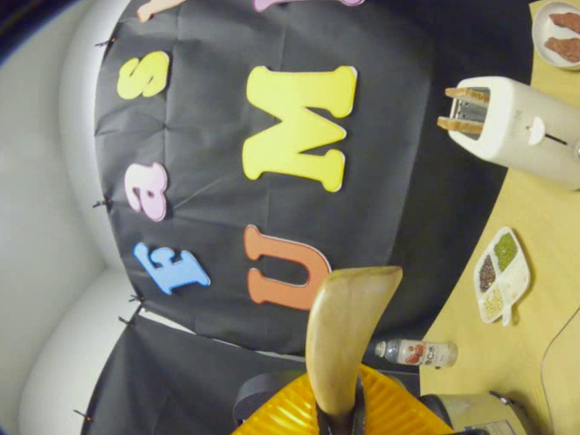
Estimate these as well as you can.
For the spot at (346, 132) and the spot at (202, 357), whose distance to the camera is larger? The spot at (202, 357).
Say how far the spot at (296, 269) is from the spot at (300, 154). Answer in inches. ~16 in.
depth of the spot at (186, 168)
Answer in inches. ~35 in.
